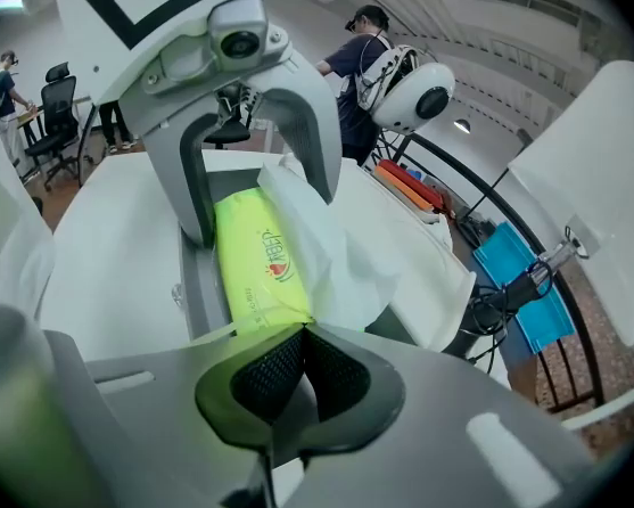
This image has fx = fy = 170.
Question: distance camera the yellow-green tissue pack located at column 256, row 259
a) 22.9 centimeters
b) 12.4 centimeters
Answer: b) 12.4 centimeters

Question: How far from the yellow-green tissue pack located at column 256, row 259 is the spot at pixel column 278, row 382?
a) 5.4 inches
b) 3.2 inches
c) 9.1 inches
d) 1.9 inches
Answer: b) 3.2 inches

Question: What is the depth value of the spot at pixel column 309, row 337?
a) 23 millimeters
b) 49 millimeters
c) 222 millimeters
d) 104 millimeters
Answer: d) 104 millimeters

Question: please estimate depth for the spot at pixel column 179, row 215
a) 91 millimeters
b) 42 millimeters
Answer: a) 91 millimeters

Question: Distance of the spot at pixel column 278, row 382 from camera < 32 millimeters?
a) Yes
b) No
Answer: b) No

